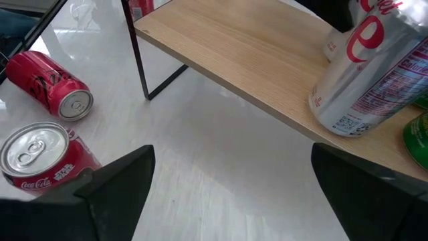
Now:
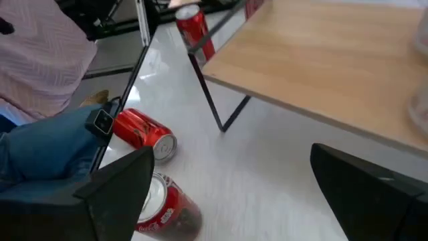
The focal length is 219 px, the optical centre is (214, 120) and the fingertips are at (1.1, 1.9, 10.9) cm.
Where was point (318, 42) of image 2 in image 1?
[253, 28]
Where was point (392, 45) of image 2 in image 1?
[307, 46]
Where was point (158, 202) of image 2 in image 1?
[55, 155]
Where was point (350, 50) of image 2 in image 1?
[276, 41]
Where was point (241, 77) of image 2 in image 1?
[176, 41]
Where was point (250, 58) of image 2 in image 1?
[189, 25]
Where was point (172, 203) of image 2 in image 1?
[72, 159]
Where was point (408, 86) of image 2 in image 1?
[312, 80]
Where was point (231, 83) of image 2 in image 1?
[165, 44]
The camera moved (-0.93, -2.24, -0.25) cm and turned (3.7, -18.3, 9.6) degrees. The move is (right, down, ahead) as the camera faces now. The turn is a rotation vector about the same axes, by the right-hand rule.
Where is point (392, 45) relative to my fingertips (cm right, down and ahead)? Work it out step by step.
Match in image 1: (307, 46)
Lens distortion: small
With the camera's turn undone = (307, 46) rotated by (-3.7, 18.3, -9.6) degrees = (385, 24)
Parallax in y = 24 - 45 = -21 px
Pixels from centre = 24 - 120 = -96 px
Depth = (focal length × move down - pixels from centre × move ahead) / parallax = (219 × (-2.24) - (-96) × (-0.25)) / (-21) = (-490.56 - 24) / (-21) = -514.56 / (-21) = 24.5 cm
Right of the camera ≈ 20.3 cm
Down from the camera ≈ -8.5 cm
Offset = (right, down, depth) - fingertips = (20.3, -8.5, 24.5) - (1.1, 1.9, 10.9) = (19.2, -10.4, 13.6) cm
Would closing now pinch that exact spot? no
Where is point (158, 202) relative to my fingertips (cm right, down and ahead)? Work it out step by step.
Match in image 1: (55, 155)
Lens distortion: small
With the camera's turn undone = (55, 155) rotated by (-3.7, 18.3, -9.6) degrees = (150, 181)
Parallax in y = 181 - 202 = -21 px
Pixels from centre = 181 - 120 = 61 px
Depth = (focal length × move down - pixels from centre × move ahead) / parallax = (219 × (-2.24) - 61 × (-0.25)) / (-21) = (-490.56 - (-15.25)) / (-21) = -475.31 / (-21) = 22.6 cm
Right of the camera = (x - centre x) × depth / focal length = (158 - 214) × 22.6 / 219 = -5.8 cm
Down from the camera = (y - centre y) × depth / focal length = (202 - 120) × 22.6 / 219 = 8.5 cm
Offset = (right, down, depth) - fingertips = (-5.8, 8.5, 22.6) - (1.1, 1.9, 10.9) = (-6.9, 6.6, 11.7) cm
Would closing now pinch that exact spot? no
